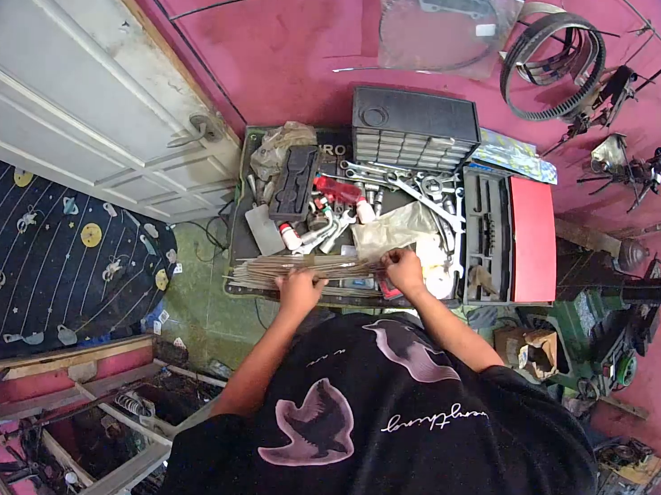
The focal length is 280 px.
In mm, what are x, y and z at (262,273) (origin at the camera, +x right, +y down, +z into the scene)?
(-183, 69, 725)

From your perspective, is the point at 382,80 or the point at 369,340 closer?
the point at 369,340

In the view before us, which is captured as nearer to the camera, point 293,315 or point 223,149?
point 293,315

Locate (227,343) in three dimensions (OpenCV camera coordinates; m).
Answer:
(-0.598, 0.559, 1.461)

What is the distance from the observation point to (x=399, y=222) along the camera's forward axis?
723mm

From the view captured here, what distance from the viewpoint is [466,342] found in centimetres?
42.7

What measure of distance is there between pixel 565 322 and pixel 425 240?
958mm

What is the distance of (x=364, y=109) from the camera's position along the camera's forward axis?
1.802 feet

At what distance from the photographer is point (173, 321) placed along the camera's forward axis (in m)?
1.51

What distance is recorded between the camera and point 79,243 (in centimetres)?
99.2

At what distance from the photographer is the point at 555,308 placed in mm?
980

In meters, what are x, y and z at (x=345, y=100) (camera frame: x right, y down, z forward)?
(0.044, -0.414, 0.697)

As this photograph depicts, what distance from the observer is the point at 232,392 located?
391mm

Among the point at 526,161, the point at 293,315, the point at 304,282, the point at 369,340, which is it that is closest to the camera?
the point at 369,340

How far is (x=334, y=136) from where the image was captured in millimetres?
1044

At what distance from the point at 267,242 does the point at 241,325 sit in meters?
0.99

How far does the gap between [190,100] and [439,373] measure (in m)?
0.74

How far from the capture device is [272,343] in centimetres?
47.0

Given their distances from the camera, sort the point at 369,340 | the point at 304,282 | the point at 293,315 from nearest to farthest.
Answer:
the point at 369,340 < the point at 293,315 < the point at 304,282

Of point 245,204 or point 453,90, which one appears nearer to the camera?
point 453,90

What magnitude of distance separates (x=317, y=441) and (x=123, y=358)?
154.3 cm

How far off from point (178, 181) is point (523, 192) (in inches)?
49.80

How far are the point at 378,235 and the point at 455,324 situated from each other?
0.32m
